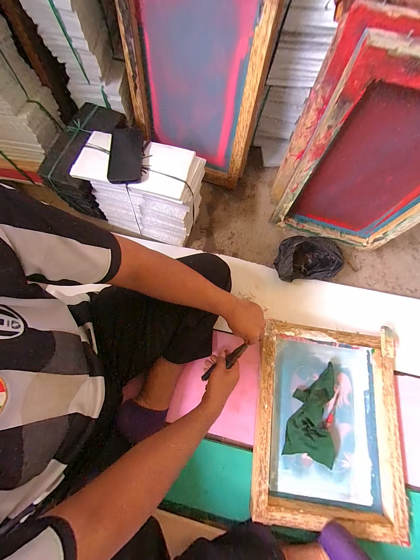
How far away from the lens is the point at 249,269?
0.676 metres

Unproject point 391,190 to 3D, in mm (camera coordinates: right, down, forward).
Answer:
(461, -227, 522)

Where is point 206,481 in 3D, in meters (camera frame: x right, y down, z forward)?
(-0.009, 0.517, 0.528)

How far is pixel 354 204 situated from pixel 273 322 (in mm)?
411

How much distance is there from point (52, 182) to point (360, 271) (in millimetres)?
980

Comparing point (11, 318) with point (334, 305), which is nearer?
point (11, 318)

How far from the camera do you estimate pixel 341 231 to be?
0.694m

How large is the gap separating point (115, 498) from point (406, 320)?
2.717 feet

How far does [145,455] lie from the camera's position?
13.88 inches

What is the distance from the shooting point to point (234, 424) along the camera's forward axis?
0.571 metres

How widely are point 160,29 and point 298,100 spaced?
0.455 meters

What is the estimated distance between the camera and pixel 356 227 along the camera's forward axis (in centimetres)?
63.9

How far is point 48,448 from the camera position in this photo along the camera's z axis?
0.996 feet

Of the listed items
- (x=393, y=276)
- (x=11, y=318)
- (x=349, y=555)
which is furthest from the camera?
(x=393, y=276)

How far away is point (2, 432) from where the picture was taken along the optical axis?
0.243 meters

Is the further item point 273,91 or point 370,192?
point 273,91

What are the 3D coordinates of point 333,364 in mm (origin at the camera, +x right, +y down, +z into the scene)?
(359, 245, 600)

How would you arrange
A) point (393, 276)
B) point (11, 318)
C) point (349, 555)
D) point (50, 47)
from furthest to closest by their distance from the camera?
1. point (393, 276)
2. point (50, 47)
3. point (349, 555)
4. point (11, 318)

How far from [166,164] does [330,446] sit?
843 millimetres

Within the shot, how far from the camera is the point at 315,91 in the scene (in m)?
0.453

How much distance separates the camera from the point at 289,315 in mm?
649

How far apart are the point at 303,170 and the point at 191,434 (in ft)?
2.083
